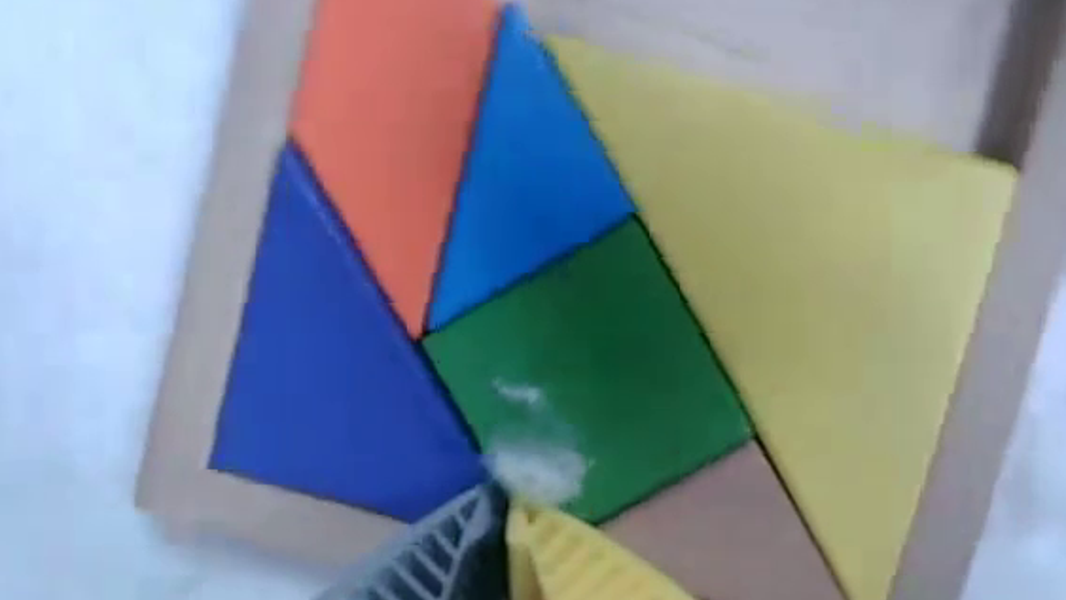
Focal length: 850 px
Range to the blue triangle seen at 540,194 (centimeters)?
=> It's about 14 cm away.
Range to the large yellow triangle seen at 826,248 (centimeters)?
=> It's about 14 cm away.
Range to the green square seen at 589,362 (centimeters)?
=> It's about 14 cm away.
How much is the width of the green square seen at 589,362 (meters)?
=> I'd put it at 0.04 m.
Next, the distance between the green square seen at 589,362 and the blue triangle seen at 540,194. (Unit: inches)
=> 1 in or so.
